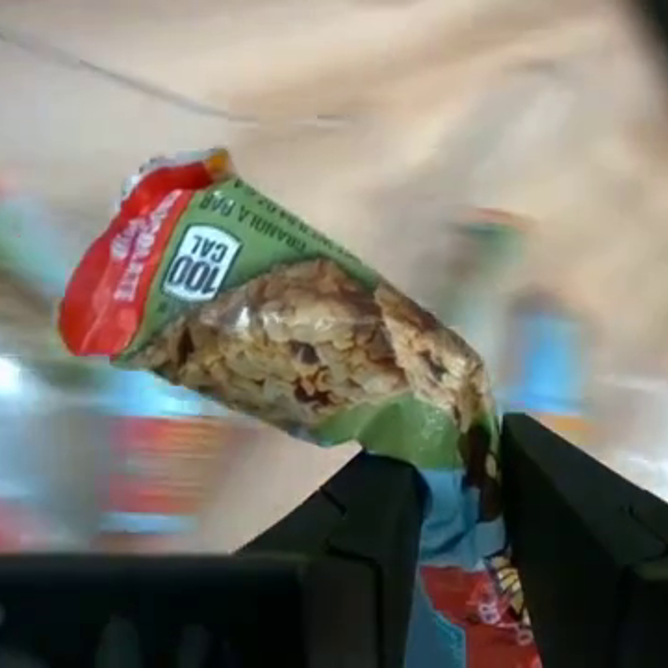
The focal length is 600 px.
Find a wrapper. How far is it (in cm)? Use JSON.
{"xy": [218, 297], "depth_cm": 8.9}
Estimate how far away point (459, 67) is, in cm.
38.4
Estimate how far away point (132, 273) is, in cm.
8.7
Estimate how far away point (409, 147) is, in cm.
34.5
